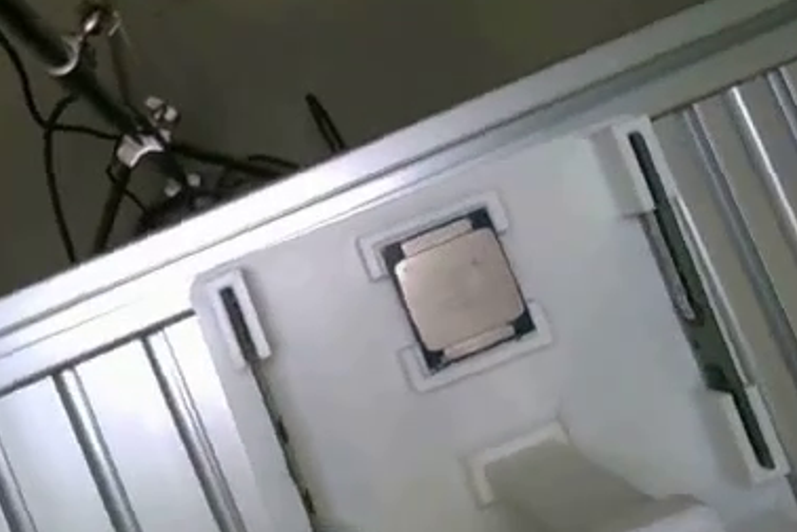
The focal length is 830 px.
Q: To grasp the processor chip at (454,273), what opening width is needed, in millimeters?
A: Edge to edge, the processor chip at (454,273) spans 44 millimeters.
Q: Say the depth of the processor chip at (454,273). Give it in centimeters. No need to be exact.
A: The depth of the processor chip at (454,273) is 32 centimeters.
